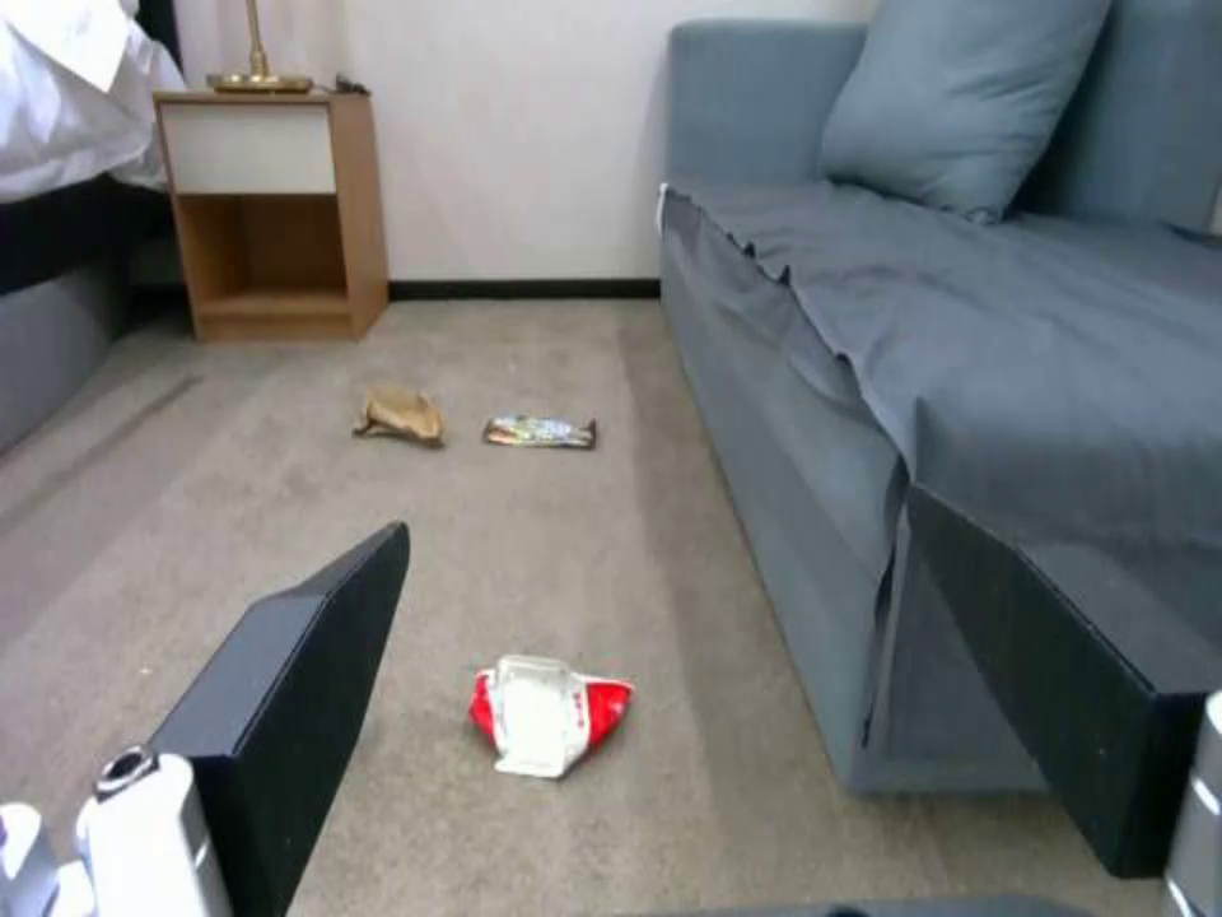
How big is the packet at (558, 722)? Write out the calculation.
True span ≈ 13.9 cm
Endpoints: (470, 703), (609, 734)
Apparent span = √((609 - 470)² + (734 - 703)²) = 142 px
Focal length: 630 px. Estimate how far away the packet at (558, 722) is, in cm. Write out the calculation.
Depth = focal length × true span / apparent span = 630 × 13.9 / 142 = 61.7 cm
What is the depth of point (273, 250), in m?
1.788
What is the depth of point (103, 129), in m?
1.240
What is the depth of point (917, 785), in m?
0.544
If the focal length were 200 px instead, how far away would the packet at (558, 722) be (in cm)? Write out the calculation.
Depth = focal length × true span / apparent span = 200 × 13.9 / 142 = 19.6 cm
